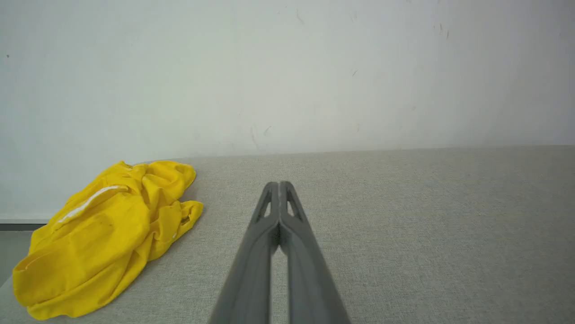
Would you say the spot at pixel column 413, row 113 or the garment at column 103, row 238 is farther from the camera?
spot at pixel column 413, row 113
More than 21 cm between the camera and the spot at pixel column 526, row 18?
Yes.
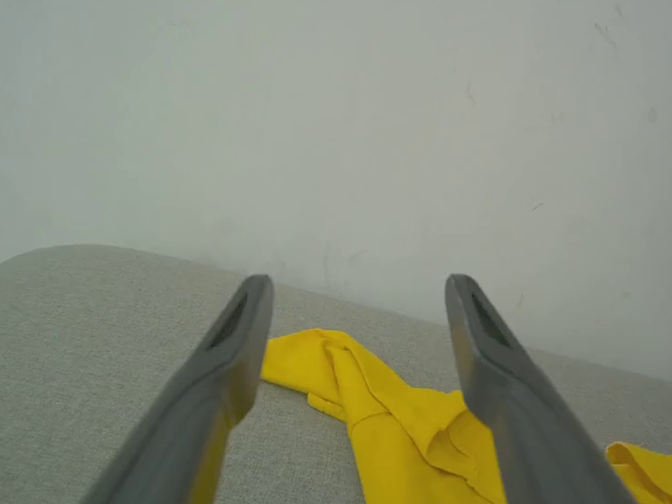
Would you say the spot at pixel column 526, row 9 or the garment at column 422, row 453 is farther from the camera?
spot at pixel column 526, row 9
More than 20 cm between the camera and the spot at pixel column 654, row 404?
Yes.
